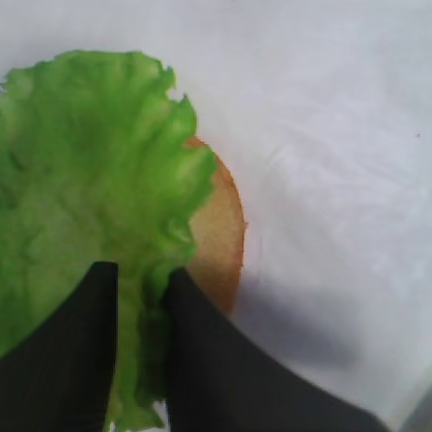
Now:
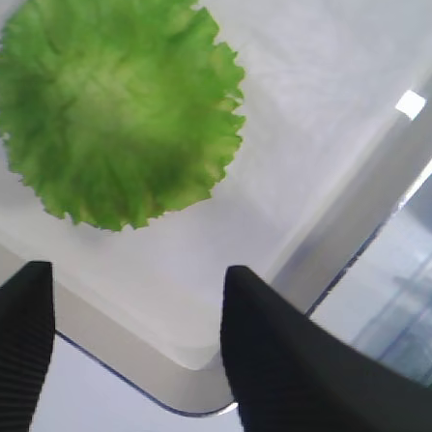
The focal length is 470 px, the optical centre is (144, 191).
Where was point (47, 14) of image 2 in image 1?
[8, 122]
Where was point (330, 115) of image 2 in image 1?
[418, 251]
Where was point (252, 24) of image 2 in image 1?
[284, 123]
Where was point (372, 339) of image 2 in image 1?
out of view
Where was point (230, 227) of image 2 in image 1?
hidden
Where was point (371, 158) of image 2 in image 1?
out of view
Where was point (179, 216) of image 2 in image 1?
hidden
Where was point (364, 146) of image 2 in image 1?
out of view
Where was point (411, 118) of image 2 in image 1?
out of view
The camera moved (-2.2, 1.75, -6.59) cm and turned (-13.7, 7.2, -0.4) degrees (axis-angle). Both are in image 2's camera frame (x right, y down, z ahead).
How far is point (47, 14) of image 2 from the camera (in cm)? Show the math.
Same point in image 1: (8, 122)
Lens distortion: small
With the camera's turn undone = (8, 122) rotated by (13.7, -7.2, 0.4) degrees = (-70, -7)
Disparity in x = -70 − 47 = -117 px
Pixels from centre = -70 − 144 = -214 px
Depth = (focal length × move right − pixels from centre × move ahead) ÷ disparity = (470 × (-2.2) − (-214) × (-6.59)) ÷ (-117) = (-1034 − 1410.26) ÷ (-117) = -2444.26 ÷ (-117) = 20.9 cm
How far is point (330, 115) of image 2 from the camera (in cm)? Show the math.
Same point in image 1: (418, 251)
Lens distortion: small
With the camera's turn undone = (418, 251) rotated by (13.7, -7.2, 0.4) degrees = (343, 139)
Disparity in y = 139 − 115 = 24 px
Pixels from centre = 139 − 191 = -52 px
Depth = (focal length × move down − pixels from centre × move ahead) ÷ disparity = (470 × 1.75 − (-52) × (-6.59)) ÷ 24 = (822.5 − 342.68) ÷ 24 = 479.82 ÷ 24 = 20.0 cm
